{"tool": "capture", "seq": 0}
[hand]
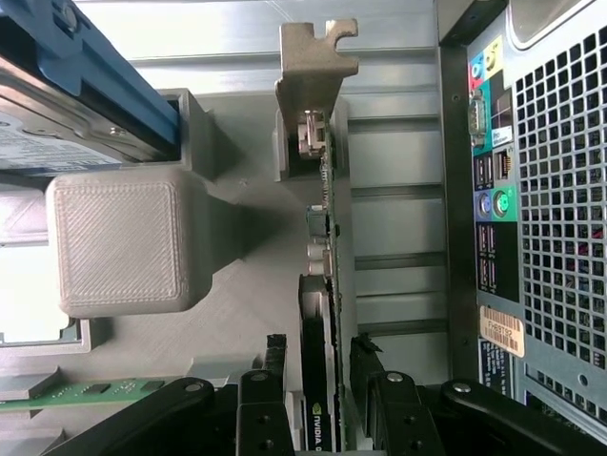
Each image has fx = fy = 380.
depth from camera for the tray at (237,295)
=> 21.2 centimeters.
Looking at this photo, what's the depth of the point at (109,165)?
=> Looks like 17.7 centimeters.
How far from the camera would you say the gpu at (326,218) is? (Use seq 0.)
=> Maybe 13.6 centimeters.
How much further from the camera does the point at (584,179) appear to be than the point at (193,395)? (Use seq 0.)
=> It's 3.7 centimeters farther away.
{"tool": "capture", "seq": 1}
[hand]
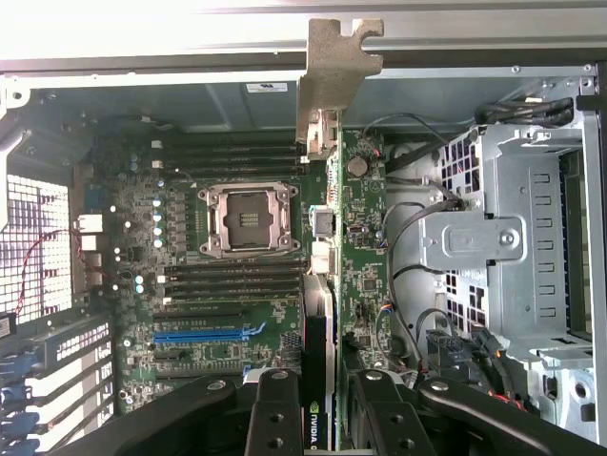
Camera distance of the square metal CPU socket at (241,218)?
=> Maybe 38.4 centimeters.
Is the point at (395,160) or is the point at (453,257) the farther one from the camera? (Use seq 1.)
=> Looks like the point at (395,160).
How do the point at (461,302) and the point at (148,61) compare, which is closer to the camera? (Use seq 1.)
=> The point at (148,61).
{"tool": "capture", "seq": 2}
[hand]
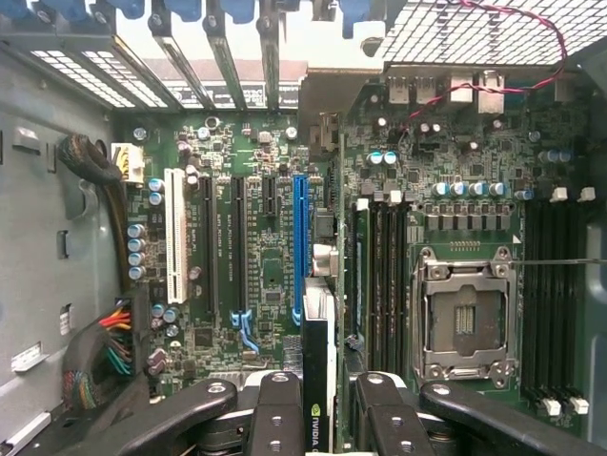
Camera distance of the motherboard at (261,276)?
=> The camera is 25.5 centimeters from the motherboard at (261,276).
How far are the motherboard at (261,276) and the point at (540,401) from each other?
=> Estimated: 21.5 centimeters.
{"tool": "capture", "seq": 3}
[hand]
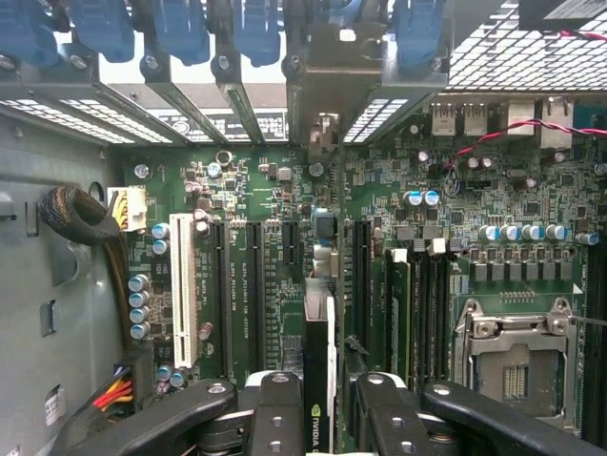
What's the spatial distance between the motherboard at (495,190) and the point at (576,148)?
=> About 5.5 centimeters, straight-line.
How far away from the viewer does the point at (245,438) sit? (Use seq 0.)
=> It's about 7.4 centimeters away.
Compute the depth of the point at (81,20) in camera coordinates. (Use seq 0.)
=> I'd estimate 9.2 centimeters.
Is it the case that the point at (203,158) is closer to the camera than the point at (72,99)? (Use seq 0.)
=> No
